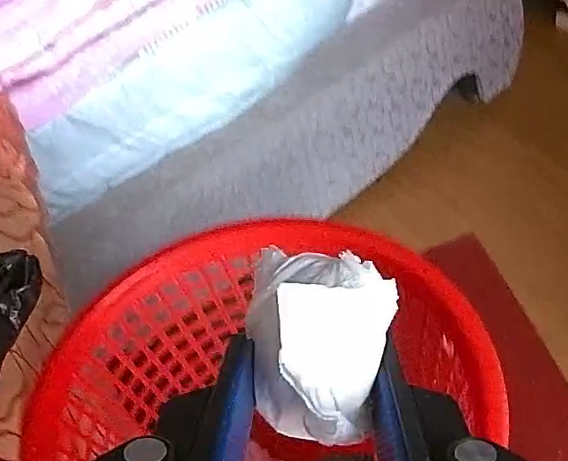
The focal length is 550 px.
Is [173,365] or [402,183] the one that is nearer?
[173,365]

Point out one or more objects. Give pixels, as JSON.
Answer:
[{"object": "red mesh basket", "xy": [104, 335]}]

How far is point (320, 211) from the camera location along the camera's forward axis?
0.980 m

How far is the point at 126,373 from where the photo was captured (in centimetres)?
27.8

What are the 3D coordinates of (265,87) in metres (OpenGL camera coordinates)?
(-0.031, 0.233, -0.867)

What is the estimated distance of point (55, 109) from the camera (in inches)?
28.30

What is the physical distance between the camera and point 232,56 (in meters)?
0.811

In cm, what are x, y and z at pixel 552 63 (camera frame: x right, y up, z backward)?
(65.9, 41.2, -118.3)

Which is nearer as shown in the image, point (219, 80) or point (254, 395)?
point (254, 395)

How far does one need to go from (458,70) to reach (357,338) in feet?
3.269

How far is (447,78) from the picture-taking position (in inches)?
38.67

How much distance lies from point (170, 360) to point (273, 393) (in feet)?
0.669

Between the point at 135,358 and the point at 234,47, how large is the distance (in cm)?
63.2

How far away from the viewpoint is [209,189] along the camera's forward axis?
81.1 centimetres

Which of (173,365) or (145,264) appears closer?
(145,264)

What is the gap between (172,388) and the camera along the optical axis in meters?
0.304

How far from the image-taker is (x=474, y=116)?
1.107m

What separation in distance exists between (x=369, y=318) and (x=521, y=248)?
2.808 ft
